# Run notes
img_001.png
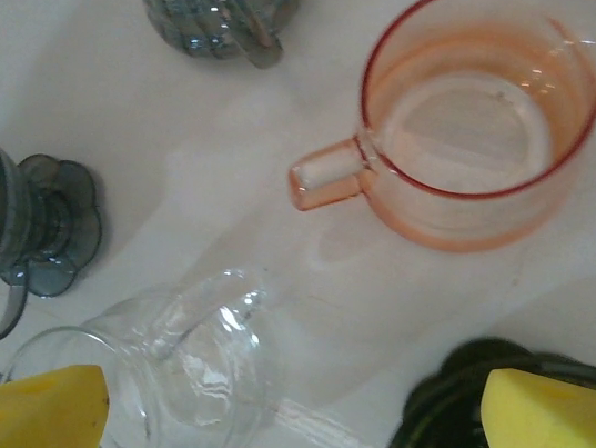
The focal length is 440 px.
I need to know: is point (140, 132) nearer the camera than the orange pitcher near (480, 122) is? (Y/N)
N.

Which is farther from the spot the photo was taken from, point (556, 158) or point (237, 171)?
point (237, 171)

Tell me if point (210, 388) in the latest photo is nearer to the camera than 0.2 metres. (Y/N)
N.

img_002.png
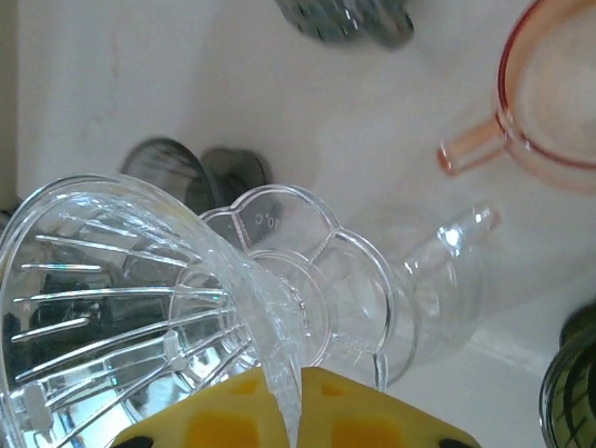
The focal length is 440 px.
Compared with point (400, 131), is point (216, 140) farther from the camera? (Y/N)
Y.

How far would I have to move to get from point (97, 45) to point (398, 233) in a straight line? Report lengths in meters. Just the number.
0.37

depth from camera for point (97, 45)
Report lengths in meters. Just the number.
0.45

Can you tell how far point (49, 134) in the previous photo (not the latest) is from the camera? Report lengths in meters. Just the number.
0.31

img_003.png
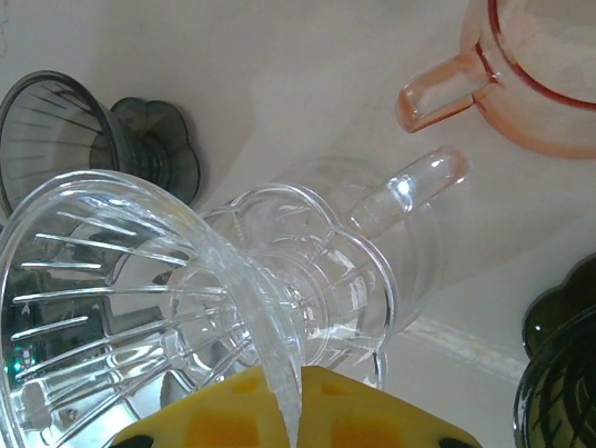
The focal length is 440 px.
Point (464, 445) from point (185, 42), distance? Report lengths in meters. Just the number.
0.29

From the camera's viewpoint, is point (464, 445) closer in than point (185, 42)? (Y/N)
Y.

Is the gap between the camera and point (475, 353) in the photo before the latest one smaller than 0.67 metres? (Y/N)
Y.

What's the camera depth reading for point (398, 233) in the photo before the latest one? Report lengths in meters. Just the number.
0.30

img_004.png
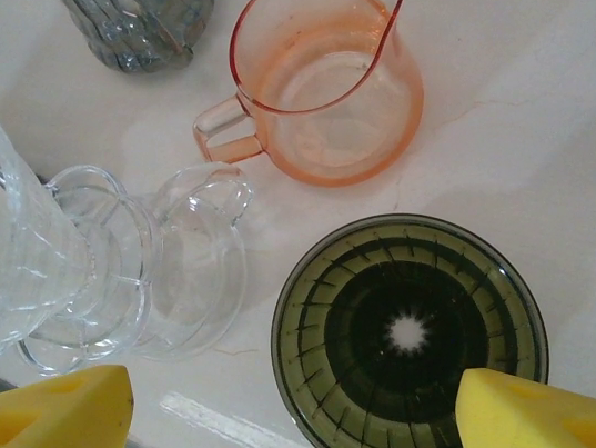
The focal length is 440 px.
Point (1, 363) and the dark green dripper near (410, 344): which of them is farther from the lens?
point (1, 363)

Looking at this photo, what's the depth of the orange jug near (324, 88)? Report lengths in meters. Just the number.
0.29

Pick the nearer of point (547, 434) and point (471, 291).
point (547, 434)

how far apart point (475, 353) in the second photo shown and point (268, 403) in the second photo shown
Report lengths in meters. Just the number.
0.25

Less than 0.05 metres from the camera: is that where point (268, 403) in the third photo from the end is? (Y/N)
N.

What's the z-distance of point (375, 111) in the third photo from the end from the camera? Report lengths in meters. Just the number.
0.30

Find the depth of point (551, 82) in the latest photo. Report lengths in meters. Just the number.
0.25

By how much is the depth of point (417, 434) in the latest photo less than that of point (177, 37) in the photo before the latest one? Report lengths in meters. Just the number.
0.10

